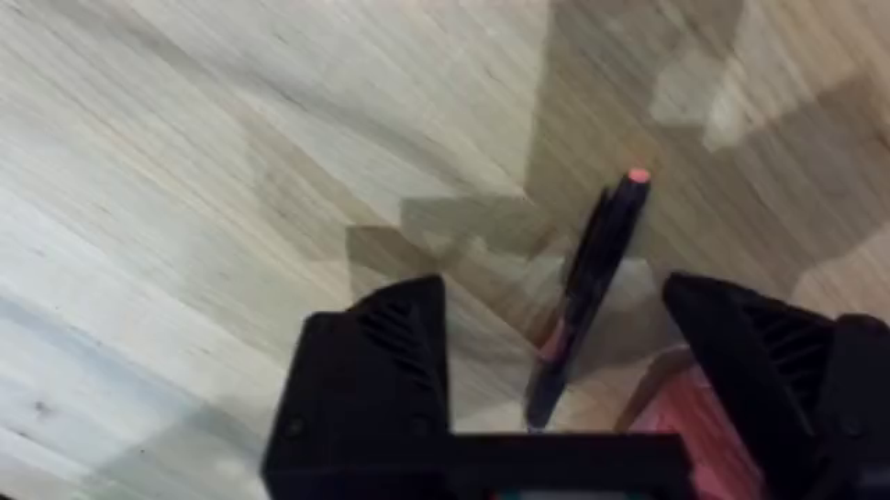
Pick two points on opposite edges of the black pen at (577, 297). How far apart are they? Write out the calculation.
Physical size: about 1.5 cm
Edge pixels: (563, 291), (599, 306)
Size in the image = sqrt((599 - 563)^2 + (306 - 291)^2) = 39 px
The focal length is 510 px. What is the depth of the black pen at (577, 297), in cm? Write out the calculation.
Distance from the camera = focal length * physical size / size in the image = 510 * 1.5 / 39 = 19.6 cm
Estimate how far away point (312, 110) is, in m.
0.175
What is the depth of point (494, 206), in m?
0.192
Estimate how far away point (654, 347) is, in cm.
22.6
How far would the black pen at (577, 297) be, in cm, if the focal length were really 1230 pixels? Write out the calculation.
Distance from the camera = focal length * physical size / size in the image = 1230 * 1.5 / 39 = 47.3 cm
